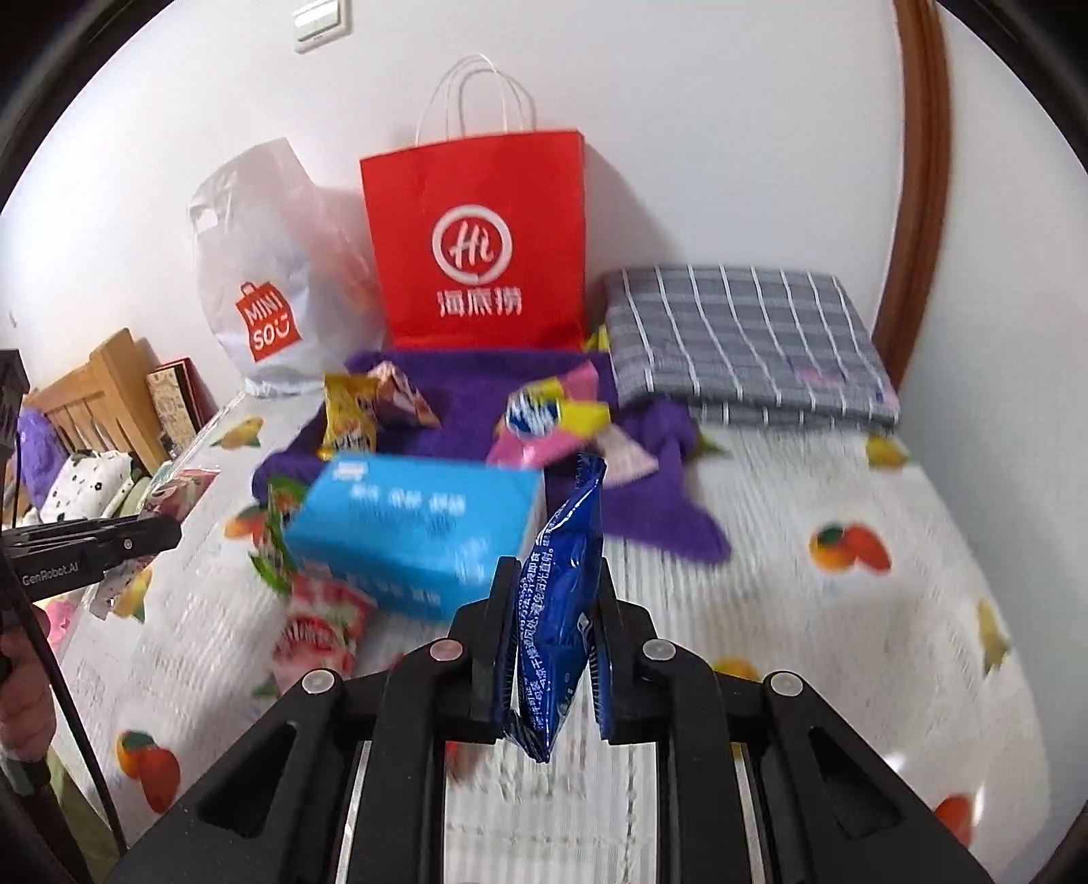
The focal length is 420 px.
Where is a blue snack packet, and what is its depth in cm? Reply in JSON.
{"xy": [557, 590], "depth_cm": 9.4}
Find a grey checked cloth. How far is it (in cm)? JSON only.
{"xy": [772, 348], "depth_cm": 40.9}
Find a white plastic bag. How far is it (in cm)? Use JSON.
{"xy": [289, 302], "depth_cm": 38.5}
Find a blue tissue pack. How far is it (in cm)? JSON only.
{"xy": [417, 532], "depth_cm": 21.7}
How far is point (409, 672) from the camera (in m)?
0.069
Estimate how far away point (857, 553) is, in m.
0.254
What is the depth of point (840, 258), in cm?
42.8
